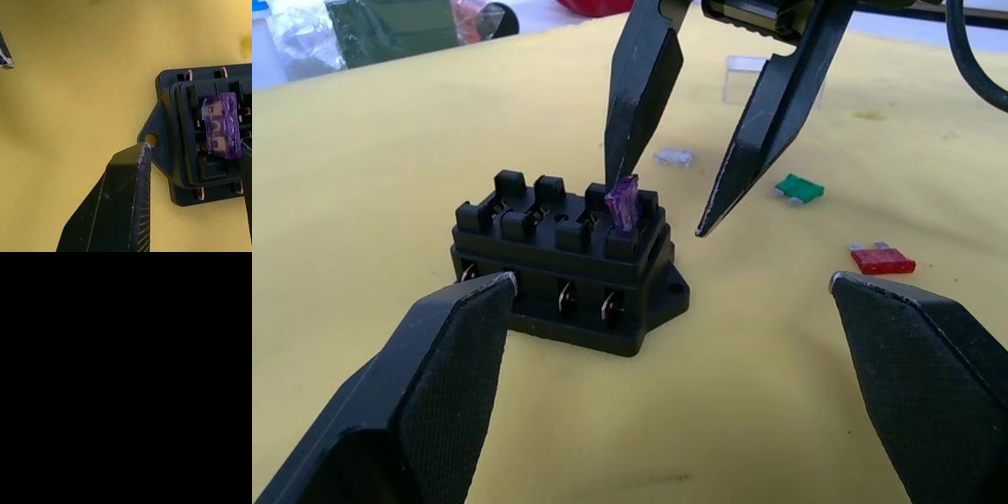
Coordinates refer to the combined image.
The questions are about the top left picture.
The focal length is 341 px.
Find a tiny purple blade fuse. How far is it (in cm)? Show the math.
Pixel: (220, 125)
Edge pixels: (217, 94), (225, 158)
Apparent size = √((225 − 217)² + (158 − 94)²) = 64 px
Real size ≈ 2.2 cm
Depth = focal length × real size / apparent size = 341 × 2.2 / 64 = 11.7 cm
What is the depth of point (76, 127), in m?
0.131
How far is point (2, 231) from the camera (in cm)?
12.1
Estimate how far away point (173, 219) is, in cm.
13.4
